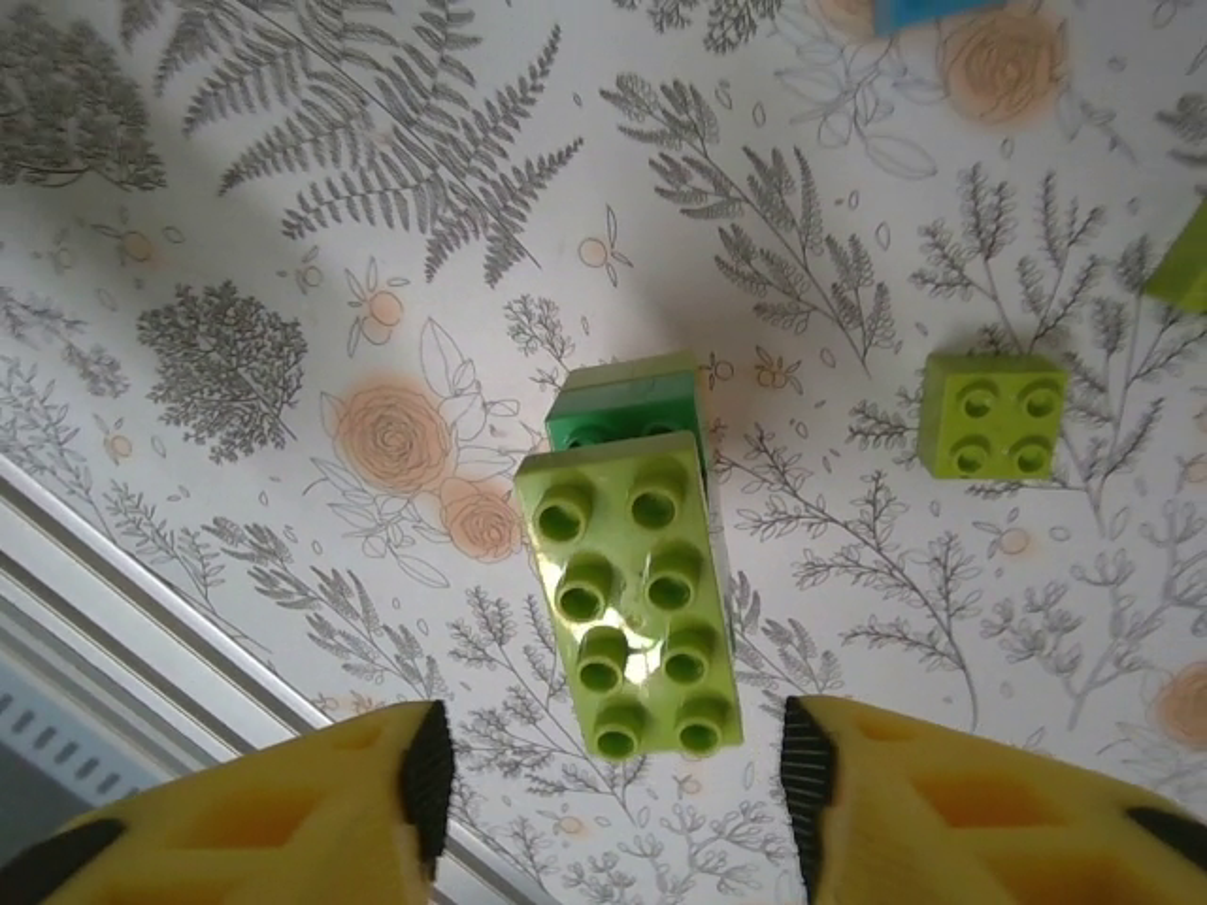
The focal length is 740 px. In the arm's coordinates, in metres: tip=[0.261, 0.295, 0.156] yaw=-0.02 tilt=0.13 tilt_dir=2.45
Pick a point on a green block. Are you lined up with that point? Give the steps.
Green block: pixel (613, 510)
Going straight down, the gripper lands at: (637, 580)
Offset right in the picture ≈ -0.003 m
Offset up in the picture ≈ 0.012 m
Picture right, in the arm's axes = (cos(yaw), sin(yaw)) = (cos(-0.02), sin(-0.02)) = (1.000, -0.020)
Picture up, in the arm's axes = (-sin(yaw), cos(yaw)) = (0.020, 1.000)
Move = offset right * picture right + offset up * picture up = -0.003 * (1.000, -0.020) + 0.012 * (0.020, 1.000) = (-0.003, 0.012) m
New position = tip + move = (0.261, 0.295) + (-0.003, 0.012) = (0.258, 0.307) m
Length of the move = sqrt((-0.003)^2 + 0.012^2) = 0.012 m
Lined up (within 0.02 m)? 0.012 < 0.02, so yes
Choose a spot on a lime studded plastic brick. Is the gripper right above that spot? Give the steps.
Lime studded plastic brick: pixel (1179, 281)
Going straight down, the gripper lands at: (637, 580)
Offset right in the picture ≈ 0.135 m
Offset up in the picture ≈ 0.039 m
Picture right, in the arm's axes = (cos(yaw), sin(yaw)) = (cos(-0.02), sin(-0.02)) = (1.000, -0.020)
Picture up, in the arm's axes = (-sin(yaw), cos(yaw)) = (0.020, 1.000)
Move = offset right * picture right + offset up * picture up = 0.135 * (1.000, -0.020) + 0.039 * (0.020, 1.000) = (0.136, 0.036) m
New position = tip + move = (0.261, 0.295) + (0.136, 0.036) = (0.397, 0.331) m
Length of the move = sqrt(0.136^2 + 0.036^2) = 0.141 m
Lined up (within 0.02 m)? 0.141 >= 0.02, so no
